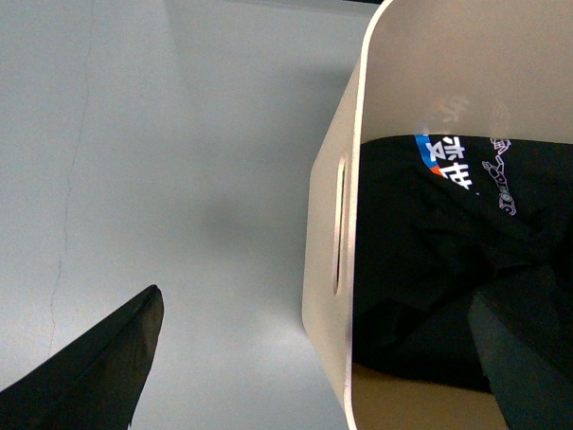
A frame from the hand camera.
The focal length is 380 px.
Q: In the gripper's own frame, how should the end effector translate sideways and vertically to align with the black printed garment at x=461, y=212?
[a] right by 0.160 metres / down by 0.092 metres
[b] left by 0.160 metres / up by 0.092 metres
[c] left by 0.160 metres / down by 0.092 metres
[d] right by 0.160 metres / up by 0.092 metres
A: a
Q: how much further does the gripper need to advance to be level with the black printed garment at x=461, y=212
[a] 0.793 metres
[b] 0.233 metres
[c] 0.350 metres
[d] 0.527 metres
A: b
